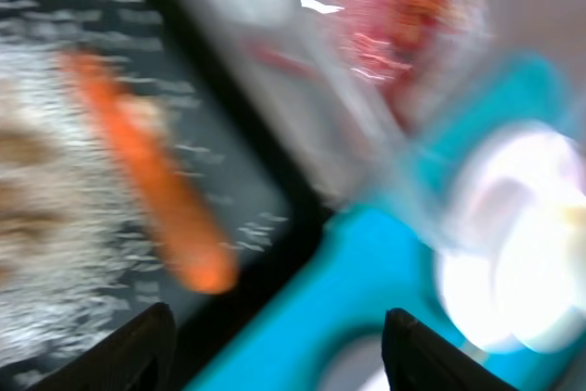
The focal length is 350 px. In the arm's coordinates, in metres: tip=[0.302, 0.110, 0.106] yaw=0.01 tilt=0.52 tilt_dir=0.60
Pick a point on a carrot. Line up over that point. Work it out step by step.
Carrot: pixel (149, 201)
Spot straight below the gripper: (191, 225)
Gap right in the image ≈ -0.021 m
Gap up in the image ≈ 0.015 m
Image right, in the arm's axes = (cos(yaw), sin(yaw)) = (cos(0.01), sin(0.01)) = (1.000, 0.010)
Image up, in the arm's axes = (-sin(yaw), cos(yaw)) = (-0.010, 1.000)
Move = gap right × image right + gap up × image up = -0.021 × (1.000, 0.010) + 0.015 × (-0.010, 1.000) = (-0.021, 0.015) m
Target = tip + move = (0.302, 0.110) + (-0.021, 0.015) = (0.281, 0.125) m
Length of the move = √((-0.021)² + 0.015²) = 0.026 m
Lined up to begin with (within 0.02 m)? 0.026 ≥ 0.02, so no
